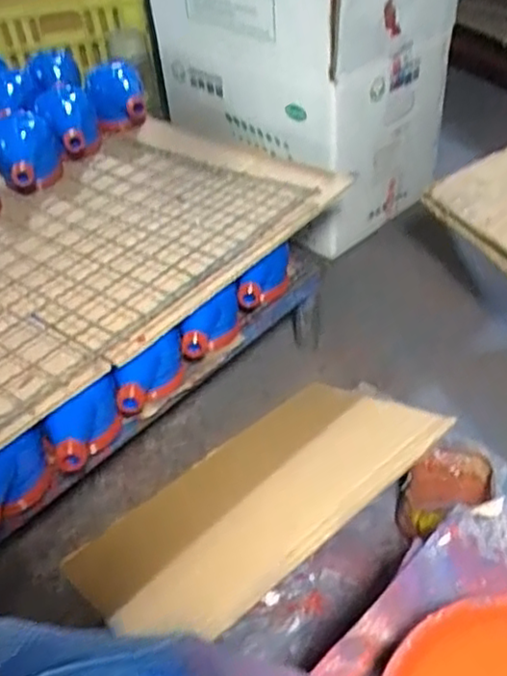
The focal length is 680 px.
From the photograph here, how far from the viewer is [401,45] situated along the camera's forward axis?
960mm

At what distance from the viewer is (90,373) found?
2.034 feet

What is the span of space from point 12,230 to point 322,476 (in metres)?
0.477

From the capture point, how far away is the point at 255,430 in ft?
2.796

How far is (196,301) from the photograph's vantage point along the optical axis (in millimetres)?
692

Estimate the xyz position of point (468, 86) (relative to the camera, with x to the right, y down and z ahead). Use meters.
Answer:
(0.432, -0.506, 1.333)

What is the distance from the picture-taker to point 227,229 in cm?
76.8

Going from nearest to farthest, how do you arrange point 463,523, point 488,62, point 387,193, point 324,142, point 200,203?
1. point 463,523
2. point 200,203
3. point 324,142
4. point 387,193
5. point 488,62

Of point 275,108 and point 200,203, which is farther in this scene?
point 275,108

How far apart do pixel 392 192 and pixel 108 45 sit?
2.214 ft

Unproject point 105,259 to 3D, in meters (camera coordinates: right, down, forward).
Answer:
(-0.165, -0.088, 0.759)

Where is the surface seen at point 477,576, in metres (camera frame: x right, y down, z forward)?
(0.155, 0.164, 0.473)

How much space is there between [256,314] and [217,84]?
0.460 meters

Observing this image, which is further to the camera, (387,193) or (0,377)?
(387,193)

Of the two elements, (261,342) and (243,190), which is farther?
(261,342)

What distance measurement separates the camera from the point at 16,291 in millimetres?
738

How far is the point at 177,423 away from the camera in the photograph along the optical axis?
2.936ft

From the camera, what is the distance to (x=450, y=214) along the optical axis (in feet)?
2.801

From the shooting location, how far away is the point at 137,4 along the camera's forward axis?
1.271 m

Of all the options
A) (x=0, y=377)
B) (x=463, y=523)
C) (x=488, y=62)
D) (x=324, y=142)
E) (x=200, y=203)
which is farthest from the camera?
(x=488, y=62)

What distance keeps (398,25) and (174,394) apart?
2.007ft

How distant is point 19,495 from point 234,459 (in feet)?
0.907

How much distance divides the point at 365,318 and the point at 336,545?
377 millimetres
